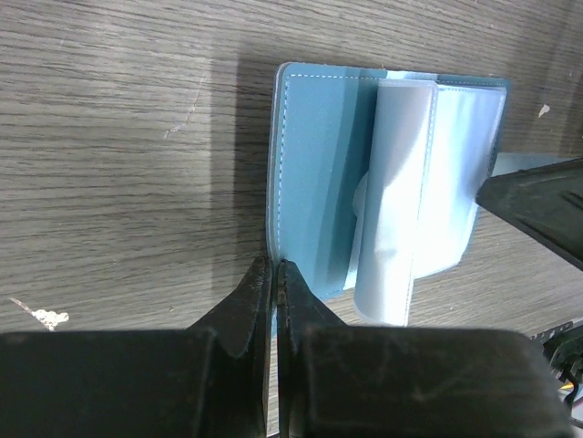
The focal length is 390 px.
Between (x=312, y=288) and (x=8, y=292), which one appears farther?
(x=312, y=288)

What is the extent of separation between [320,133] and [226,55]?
0.136 ft

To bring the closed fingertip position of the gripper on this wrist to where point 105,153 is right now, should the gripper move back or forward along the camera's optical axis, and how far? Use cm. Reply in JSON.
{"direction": "back", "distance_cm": 2.5}

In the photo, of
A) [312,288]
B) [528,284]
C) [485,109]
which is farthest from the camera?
[528,284]

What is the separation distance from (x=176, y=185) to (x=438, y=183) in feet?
0.397

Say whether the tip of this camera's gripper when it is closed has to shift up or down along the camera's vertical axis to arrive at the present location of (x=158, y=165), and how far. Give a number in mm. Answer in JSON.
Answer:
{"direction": "up", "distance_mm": 37}

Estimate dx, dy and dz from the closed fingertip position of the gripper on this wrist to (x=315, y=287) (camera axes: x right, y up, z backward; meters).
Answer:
(0.017, -0.009, -0.011)

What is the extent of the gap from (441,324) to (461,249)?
2.99 inches

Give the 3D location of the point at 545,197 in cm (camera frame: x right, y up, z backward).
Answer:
(11.5, 1.0, -18.2)

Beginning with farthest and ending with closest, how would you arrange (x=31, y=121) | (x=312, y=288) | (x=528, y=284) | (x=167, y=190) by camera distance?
(x=528, y=284)
(x=312, y=288)
(x=167, y=190)
(x=31, y=121)

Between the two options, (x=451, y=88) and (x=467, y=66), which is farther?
(x=467, y=66)

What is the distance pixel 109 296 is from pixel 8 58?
3.21 inches

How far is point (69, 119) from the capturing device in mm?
115

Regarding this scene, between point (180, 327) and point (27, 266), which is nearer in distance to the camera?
point (27, 266)

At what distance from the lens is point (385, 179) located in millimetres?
141

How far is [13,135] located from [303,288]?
0.094 meters

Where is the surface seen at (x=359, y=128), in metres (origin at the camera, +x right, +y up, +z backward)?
(0.025, 0.033, -0.145)

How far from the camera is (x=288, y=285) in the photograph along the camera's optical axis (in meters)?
0.112

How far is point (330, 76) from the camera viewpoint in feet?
0.429

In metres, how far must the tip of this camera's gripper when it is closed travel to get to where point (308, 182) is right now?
0.035

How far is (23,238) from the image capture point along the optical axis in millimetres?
120

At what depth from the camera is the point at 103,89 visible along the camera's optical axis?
0.117 meters

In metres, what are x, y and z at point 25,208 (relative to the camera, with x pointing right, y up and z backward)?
(-0.082, 0.003, -0.117)

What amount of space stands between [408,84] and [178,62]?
77 millimetres

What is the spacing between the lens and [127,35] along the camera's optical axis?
116mm

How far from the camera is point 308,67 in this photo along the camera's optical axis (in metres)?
0.125

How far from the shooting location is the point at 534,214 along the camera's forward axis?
185 millimetres
